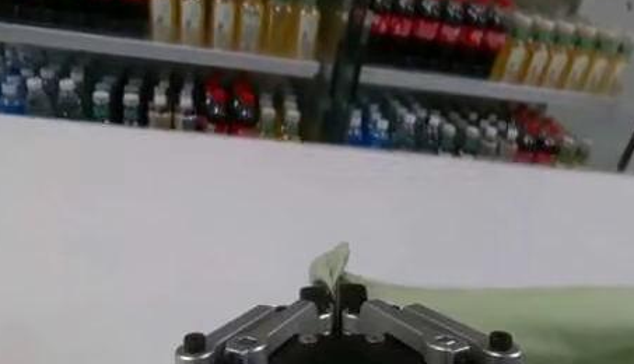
Operator: The point at (x=372, y=30): less than 0.7 metres from camera? Return JSON.
Robot: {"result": false}
Operator: How far is the point at (x=613, y=70) from where the picture was taken? In meters, please. Return JSON.
Robot: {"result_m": 1.40}
Operator: Work out whether the point at (x=508, y=207) or the point at (x=244, y=10) is the more distant one. Return JSON.
Robot: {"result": "point at (x=244, y=10)"}
Operator: Find the distance between the point at (x=624, y=133) and the camera. In meters, please. Return JSON.
Robot: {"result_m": 1.48}
Operator: What depth does the camera see the point at (x=507, y=200) at? In meters, please. Return JSON.
Robot: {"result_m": 0.51}
Operator: Distance of the point at (x=598, y=18) from the lens? In meters, please. Return JSON.
Robot: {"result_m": 1.56}
